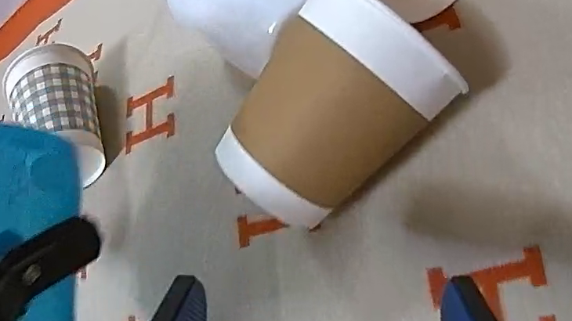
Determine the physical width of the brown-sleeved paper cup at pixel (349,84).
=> 5.7 cm wide.
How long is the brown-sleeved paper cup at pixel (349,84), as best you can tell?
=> I'd put the brown-sleeved paper cup at pixel (349,84) at 8.2 cm.
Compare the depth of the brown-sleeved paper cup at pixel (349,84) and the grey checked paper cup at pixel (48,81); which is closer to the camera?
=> The brown-sleeved paper cup is the nearer one.
